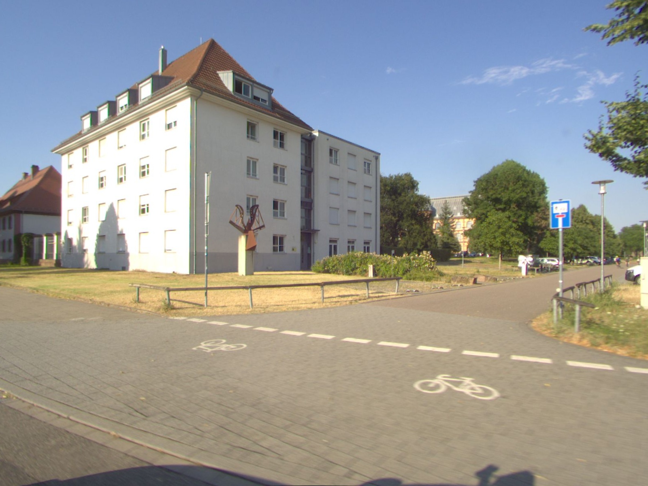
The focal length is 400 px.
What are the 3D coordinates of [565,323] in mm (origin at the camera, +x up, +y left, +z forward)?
(-1667, -5186, 8643)

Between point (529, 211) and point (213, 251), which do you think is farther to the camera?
point (529, 211)

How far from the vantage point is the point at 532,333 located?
848 cm

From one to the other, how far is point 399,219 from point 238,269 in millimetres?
54261

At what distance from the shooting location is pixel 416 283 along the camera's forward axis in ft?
76.7

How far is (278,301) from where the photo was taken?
12767mm

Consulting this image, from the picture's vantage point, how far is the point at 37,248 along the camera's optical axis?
4552 cm

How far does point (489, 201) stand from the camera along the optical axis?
74145 millimetres

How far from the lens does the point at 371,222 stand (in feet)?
139

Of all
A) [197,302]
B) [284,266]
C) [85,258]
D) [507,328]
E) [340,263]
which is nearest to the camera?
[507,328]

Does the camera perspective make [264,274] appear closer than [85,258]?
Yes

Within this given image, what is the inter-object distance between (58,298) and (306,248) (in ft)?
75.5

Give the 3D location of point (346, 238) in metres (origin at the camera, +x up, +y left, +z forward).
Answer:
(0.42, -2.17, 38.77)

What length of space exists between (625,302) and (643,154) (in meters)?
6.45

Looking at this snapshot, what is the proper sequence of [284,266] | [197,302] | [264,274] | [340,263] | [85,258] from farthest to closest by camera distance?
1. [85,258]
2. [284,266]
3. [340,263]
4. [264,274]
5. [197,302]

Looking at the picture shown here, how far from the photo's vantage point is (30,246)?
156 feet

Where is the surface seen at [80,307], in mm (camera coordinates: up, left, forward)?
(-1822, 7215, 11546)

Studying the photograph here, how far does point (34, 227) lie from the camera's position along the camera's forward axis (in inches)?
2069

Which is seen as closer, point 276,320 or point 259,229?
point 276,320

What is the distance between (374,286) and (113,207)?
78.8 ft

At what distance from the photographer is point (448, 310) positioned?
11.9 m

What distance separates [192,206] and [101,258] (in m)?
14.3

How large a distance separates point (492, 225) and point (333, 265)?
18745mm
